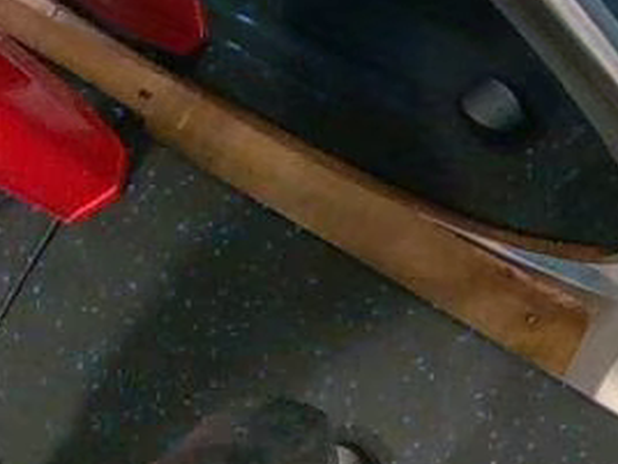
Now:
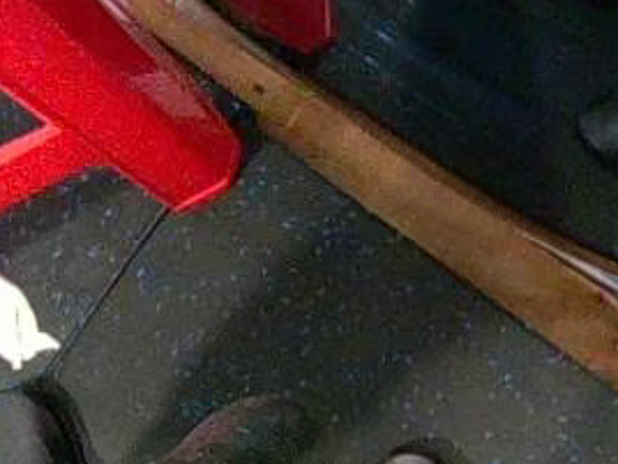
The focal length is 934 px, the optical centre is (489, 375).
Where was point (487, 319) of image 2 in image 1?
[394, 304]
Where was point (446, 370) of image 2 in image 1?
[357, 358]
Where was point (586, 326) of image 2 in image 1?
[497, 302]
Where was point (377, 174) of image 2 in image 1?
[272, 169]
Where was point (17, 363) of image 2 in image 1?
out of view
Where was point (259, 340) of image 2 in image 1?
[165, 346]
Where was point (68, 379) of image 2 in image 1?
out of view
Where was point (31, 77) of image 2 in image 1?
out of view
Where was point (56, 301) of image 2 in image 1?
out of view
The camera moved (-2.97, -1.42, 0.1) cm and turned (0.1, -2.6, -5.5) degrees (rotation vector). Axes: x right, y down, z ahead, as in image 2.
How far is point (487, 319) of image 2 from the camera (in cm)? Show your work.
Same point in image 1: (394, 304)
Lens distortion: small
Without the rotation = (394, 304) rotated by (-0.1, 2.6, 5.5) degrees = (444, 299)
Disparity in x = 444 − 487 = -43 px
Pixels from centre = 444 − 489 = -45 px
Depth = (focal length × move right − pixels from centre × move ahead) ÷ disparity = (934 × (-2.97) − (-45) × 0.1) ÷ (-43) = (-2773.98 − (-4.5)) ÷ (-43) = -2769.48 ÷ (-43) = 64.4 cm
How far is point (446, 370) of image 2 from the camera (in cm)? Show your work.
Same point in image 1: (357, 358)
Lens distortion: small
Without the rotation = (357, 358) rotated by (-0.1, 2.6, 5.5) degrees = (402, 349)
Disparity in x = 402 − 446 = -44 px
Pixels from centre = 402 − 489 = -87 px
Depth = (focal length × move right − pixels from centre × move ahead) ÷ disparity = (934 × (-2.97) − (-87) × 0.1) ÷ (-44) = (-2773.98 − (-8.7)) ÷ (-44) = -2765.28 ÷ (-44) = 62.8 cm
